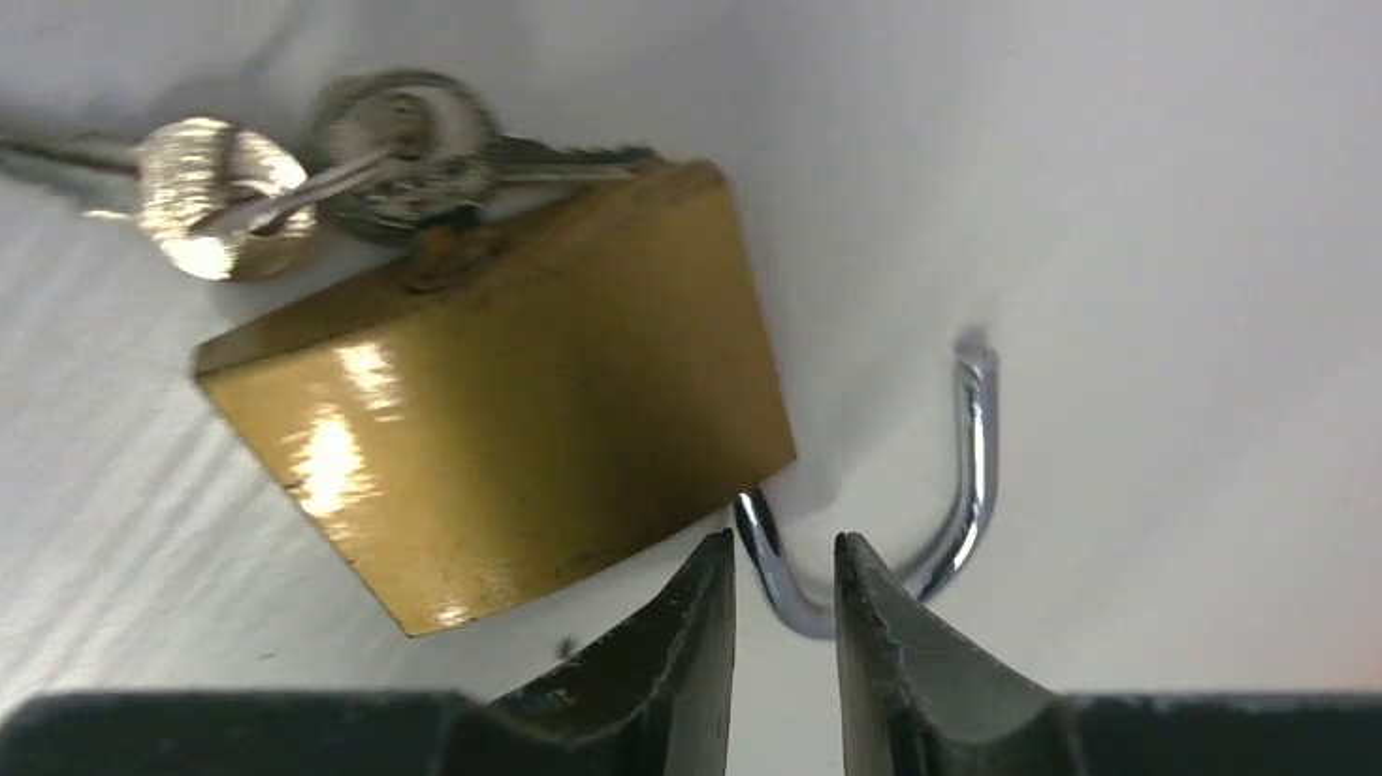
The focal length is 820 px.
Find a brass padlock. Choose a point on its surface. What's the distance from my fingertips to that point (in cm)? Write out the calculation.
Where the fingertips would meet: at (783, 547), depth ≈ 15.0 cm
Brass padlock: at (505, 405), depth ≈ 10.1 cm
Ahead = object depth - fingertip depth = 10.1 - 15.0 = -4.9 cm
Right of the fingertips ≈ -3.4 cm
Down from the fingertips ≈ -2.3 cm
Distance = √(ahead² + right² + down²) = √((-4.9)² + (-3.4)² + (-2.3)²) = 6.4 cm
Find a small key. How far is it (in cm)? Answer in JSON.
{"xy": [411, 112], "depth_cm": 9.8}
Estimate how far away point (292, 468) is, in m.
0.096
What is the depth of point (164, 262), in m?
0.097
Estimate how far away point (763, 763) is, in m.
0.206
